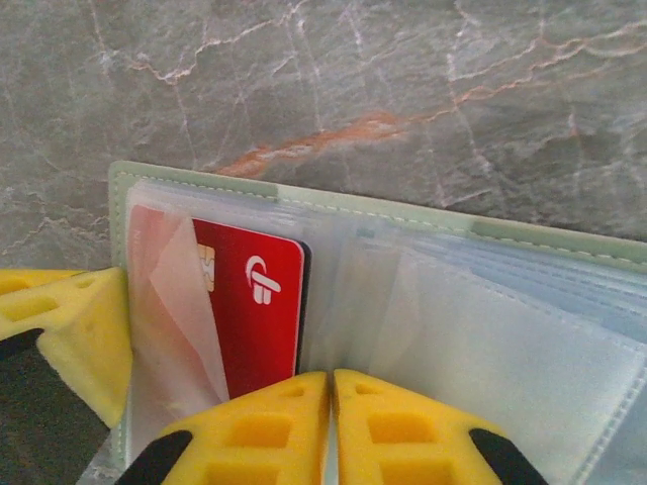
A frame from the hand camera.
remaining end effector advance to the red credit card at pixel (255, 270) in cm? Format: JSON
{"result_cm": 0.7}
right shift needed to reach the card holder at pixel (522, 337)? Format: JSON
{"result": true}
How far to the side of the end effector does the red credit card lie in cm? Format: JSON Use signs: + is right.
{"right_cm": -1.6}
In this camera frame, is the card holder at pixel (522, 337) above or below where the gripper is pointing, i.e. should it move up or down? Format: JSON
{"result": "up"}
